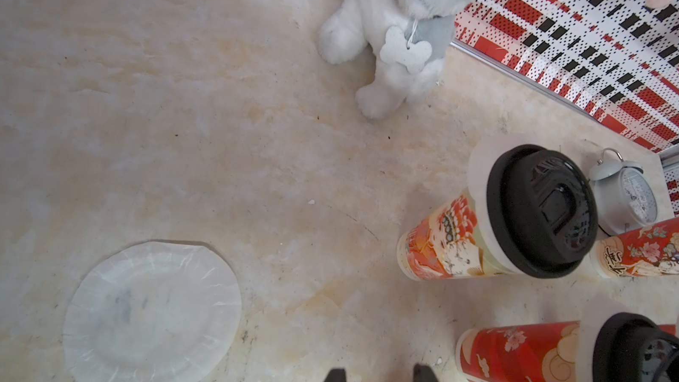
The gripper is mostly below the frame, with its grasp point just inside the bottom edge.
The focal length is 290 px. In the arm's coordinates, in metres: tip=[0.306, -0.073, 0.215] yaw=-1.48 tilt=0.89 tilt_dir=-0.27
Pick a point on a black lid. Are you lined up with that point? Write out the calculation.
Black lid: pixel (542, 215)
Going straight down, the gripper lands at: (291, 347)
Gap right in the picture ≈ 0.112 m
Gap up in the picture ≈ 0.075 m
Picture right, in the arm's axes = (cos(yaw), sin(yaw)) = (cos(-1.48), sin(-1.48)) = (0.091, -0.996)
Picture up, in the arm's axes = (-sin(yaw), cos(yaw)) = (0.996, 0.091)
Move = gap right × picture right + gap up × picture up = 0.112 × (0.091, -0.996) + 0.075 × (0.996, 0.091) = (0.085, -0.105) m
Target = tip + move = (0.306, -0.073) + (0.085, -0.105) = (0.391, -0.178) m
Distance to move = √(0.085² + (-0.105)²) = 0.135 m
Lined up (within 0.02 m)? 0.135 ≥ 0.02, so no
